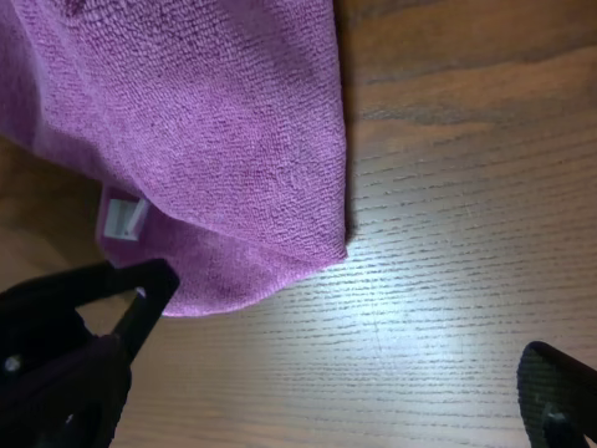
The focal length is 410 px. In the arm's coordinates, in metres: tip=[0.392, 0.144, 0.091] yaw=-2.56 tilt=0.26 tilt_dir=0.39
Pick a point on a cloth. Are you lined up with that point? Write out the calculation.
Cloth: pixel (169, 95)
Spot straight below the gripper: (376, 219)
Gap right in the picture ≈ -0.079 m
Gap up in the picture ≈ 0.056 m
Picture right, in the arm's axes = (cos(yaw), sin(yaw)) = (cos(-2.56), sin(-2.56)) = (-0.836, -0.549)
Picture up, in the arm's axes = (-sin(yaw), cos(yaw)) = (0.549, -0.836)
Move = gap right · picture right + gap up · picture up = -0.079 · (-0.836, -0.549) + 0.056 · (0.549, -0.836) = (0.097, -0.003) m
New position = tip + move = (0.392, 0.144) + (0.097, -0.003) = (0.489, 0.141) m
Length of the move = √(0.097² + (-0.003)²) = 0.097 m
Lined up (within 0.02 m)? 0.097 ≥ 0.02, so no
